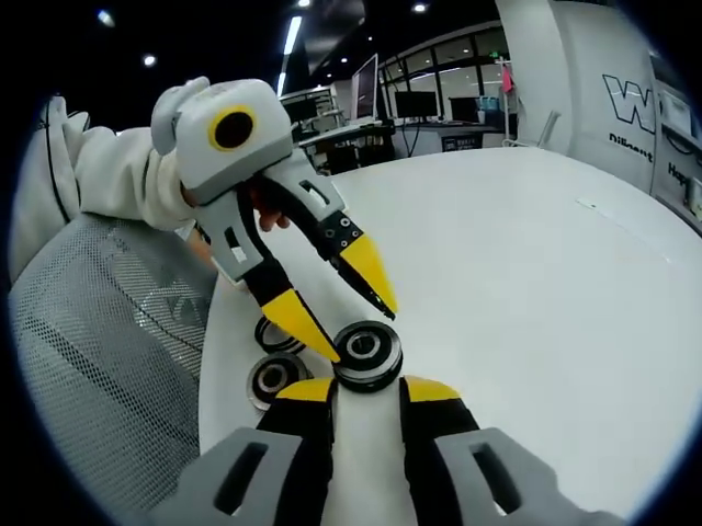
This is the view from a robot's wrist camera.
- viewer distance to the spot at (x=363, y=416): 0.11 metres.
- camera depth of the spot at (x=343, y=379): 0.12 metres.
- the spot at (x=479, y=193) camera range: 0.32 metres.
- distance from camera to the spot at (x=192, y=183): 0.09 metres.
